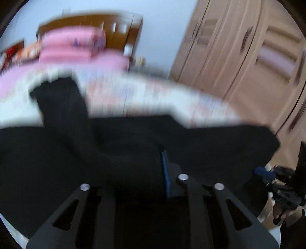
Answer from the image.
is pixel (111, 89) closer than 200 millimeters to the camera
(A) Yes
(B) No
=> (B)
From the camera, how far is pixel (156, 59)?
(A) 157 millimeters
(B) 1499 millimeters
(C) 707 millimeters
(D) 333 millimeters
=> (B)
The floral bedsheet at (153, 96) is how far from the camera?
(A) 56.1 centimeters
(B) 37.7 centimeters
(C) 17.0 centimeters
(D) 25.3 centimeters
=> (B)
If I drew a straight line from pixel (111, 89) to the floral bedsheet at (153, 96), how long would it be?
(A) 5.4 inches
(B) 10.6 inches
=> (A)
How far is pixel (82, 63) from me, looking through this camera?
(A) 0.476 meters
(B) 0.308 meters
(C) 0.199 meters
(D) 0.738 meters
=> (D)
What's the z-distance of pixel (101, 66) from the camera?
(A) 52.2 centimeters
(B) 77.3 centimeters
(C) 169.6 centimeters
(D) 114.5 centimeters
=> (B)
